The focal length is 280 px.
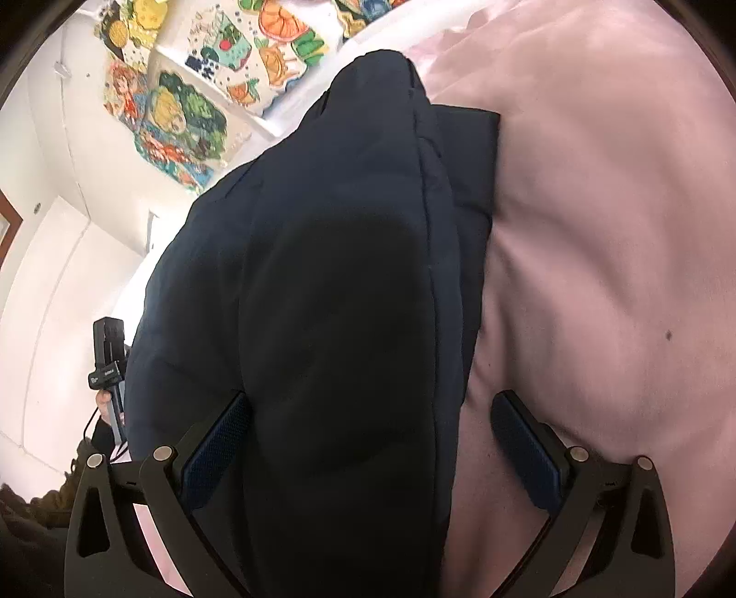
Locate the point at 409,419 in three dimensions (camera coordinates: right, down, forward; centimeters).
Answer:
(1.1, 3.0, 7.5)

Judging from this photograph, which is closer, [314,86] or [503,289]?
[503,289]

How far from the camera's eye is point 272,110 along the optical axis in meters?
0.479

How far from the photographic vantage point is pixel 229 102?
46.6cm

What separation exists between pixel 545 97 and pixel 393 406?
0.141m

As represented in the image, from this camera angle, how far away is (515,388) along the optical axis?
0.077 m

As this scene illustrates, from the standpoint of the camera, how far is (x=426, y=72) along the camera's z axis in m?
0.220

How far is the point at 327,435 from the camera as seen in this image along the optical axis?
81 millimetres

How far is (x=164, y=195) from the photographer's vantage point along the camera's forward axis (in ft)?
3.034

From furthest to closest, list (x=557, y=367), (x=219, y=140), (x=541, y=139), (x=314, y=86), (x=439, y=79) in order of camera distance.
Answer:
(x=219, y=140) > (x=314, y=86) > (x=439, y=79) > (x=541, y=139) > (x=557, y=367)

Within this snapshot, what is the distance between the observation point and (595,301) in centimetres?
6.1

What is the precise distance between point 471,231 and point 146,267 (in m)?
2.273

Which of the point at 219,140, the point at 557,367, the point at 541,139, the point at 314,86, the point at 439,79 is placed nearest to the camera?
the point at 557,367

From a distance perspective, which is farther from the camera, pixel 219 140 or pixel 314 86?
pixel 219 140

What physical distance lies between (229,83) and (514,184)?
64.5cm

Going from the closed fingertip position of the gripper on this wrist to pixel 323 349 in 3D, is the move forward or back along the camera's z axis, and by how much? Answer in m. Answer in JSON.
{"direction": "back", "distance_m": 0.041}

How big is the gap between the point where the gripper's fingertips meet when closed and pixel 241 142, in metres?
0.738

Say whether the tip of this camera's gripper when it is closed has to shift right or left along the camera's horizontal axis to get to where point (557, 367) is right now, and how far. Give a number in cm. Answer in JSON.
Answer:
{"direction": "right", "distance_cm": 5.0}

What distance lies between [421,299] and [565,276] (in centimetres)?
4.6

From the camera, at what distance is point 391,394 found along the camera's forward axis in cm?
7.8

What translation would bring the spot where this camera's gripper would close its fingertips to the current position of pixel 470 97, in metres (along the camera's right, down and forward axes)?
(0.060, -0.166, 0.002)

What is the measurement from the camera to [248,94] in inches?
17.14

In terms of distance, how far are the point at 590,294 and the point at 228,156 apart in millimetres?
859

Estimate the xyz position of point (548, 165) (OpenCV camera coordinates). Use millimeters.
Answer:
(68, -55, 84)

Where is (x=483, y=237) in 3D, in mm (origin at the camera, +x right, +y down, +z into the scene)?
(43, -28, 102)

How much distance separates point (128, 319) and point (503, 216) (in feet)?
6.975
